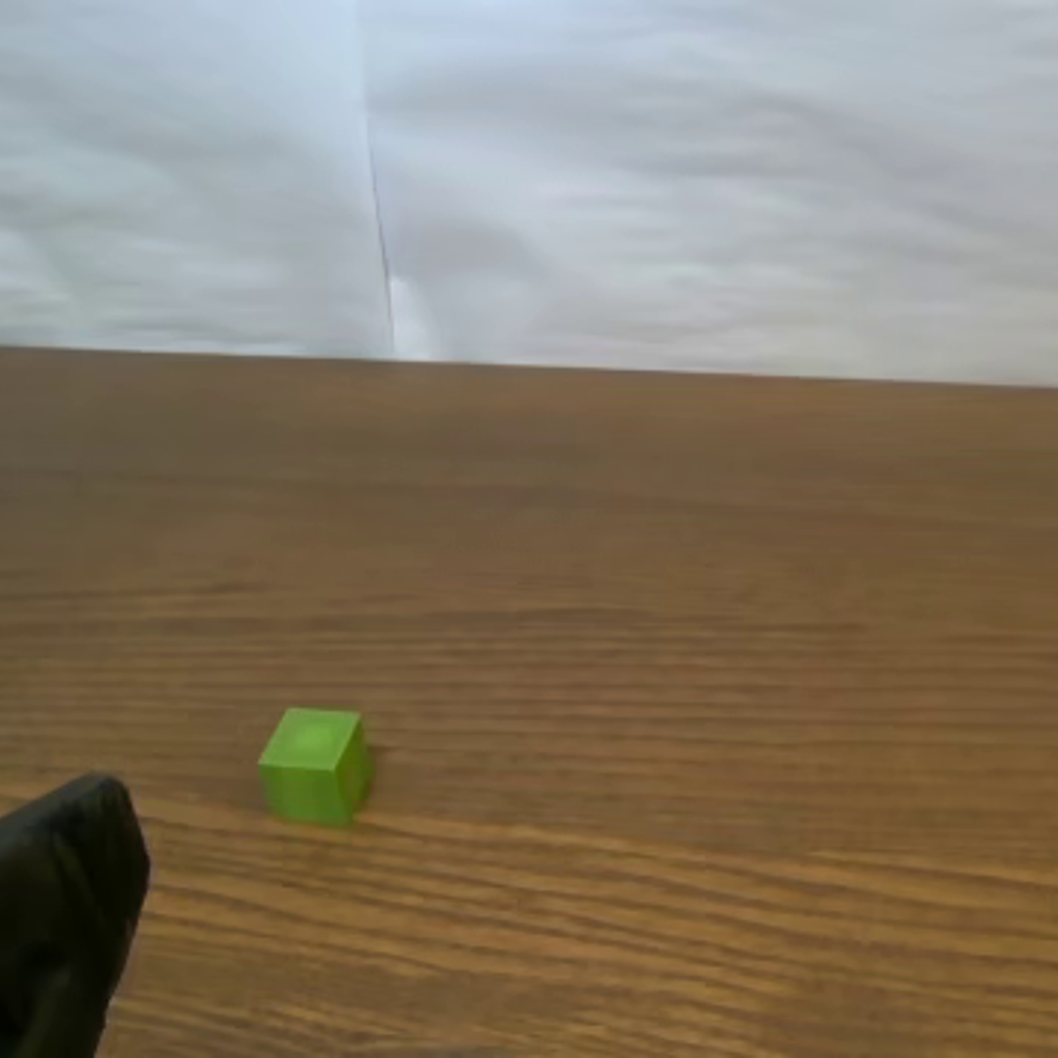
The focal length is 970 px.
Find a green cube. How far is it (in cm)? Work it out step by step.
Pixel: (312, 762)
Opposite edges: (260, 763), (368, 770)
Size in pixels = sqrt((368 - 260)^2 + (770 - 763)^2) = 108 px
Actual size: about 3.5 cm
Distance = focal length * actual size / size in pixels = 970 * 3.5 / 108 = 31.4 cm
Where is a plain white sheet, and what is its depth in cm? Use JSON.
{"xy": [7, 171], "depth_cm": 62.9}
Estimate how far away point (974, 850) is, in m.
0.308
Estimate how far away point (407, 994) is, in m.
0.267
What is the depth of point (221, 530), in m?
0.480
